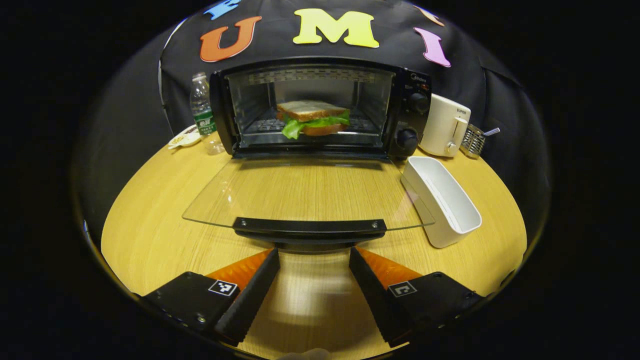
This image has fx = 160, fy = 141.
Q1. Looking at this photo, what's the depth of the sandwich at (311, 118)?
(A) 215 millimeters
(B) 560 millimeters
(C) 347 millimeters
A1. A

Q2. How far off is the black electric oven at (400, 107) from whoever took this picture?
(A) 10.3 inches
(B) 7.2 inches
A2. B

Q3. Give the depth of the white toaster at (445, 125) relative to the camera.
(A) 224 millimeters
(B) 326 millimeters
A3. A

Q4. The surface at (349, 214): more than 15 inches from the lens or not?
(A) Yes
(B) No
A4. B

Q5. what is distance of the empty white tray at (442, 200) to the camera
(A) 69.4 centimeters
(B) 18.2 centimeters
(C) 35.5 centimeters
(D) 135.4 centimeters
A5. B

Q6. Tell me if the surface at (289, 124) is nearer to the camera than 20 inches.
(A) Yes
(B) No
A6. A

